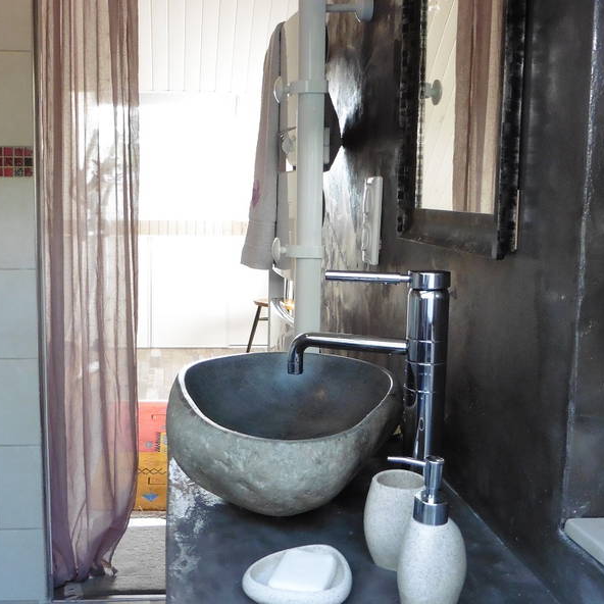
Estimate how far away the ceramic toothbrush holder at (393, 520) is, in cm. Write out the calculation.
Opposite edges: (406, 470), (376, 565)
True span ≈ 11.1 cm
Apparent span = √((406 - 376)² + (565 - 470)²) = 100 px
Focal length ≈ 740 px
Distance from the camera = focal length × true span / apparent span = 740 × 11.1 / 100 = 82.1 cm
